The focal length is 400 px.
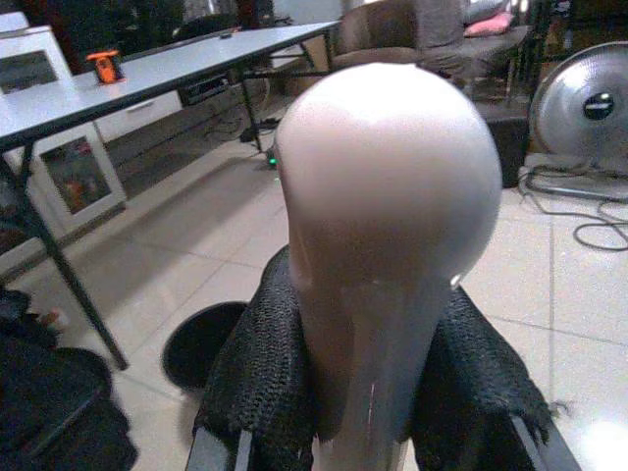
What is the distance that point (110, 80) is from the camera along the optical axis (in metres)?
1.126

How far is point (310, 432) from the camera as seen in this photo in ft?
0.210

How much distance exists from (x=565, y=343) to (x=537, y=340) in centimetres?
6.2

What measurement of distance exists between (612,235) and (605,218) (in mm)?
104

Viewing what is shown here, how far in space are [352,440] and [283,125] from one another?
2.16 inches

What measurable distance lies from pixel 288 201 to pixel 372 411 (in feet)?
0.116

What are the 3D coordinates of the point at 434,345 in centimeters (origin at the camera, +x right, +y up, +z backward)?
(1.9, -1.8, -6.6)

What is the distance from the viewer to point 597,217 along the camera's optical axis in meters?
1.366

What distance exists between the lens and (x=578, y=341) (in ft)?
3.181

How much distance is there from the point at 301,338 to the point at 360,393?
0.012 meters

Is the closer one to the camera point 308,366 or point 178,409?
point 308,366

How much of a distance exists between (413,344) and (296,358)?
18 mm

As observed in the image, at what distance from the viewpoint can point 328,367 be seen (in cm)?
6.0

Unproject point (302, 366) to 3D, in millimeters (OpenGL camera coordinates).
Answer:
(-2, -20, -61)

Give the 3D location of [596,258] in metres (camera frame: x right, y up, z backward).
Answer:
(0.837, -0.070, -1.199)

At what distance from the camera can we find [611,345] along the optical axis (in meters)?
0.950

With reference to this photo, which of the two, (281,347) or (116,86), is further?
(116,86)

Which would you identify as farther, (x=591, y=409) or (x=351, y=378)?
(x=591, y=409)

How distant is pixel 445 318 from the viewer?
6.6 cm

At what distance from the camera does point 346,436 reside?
6.9 cm

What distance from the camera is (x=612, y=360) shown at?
919 millimetres
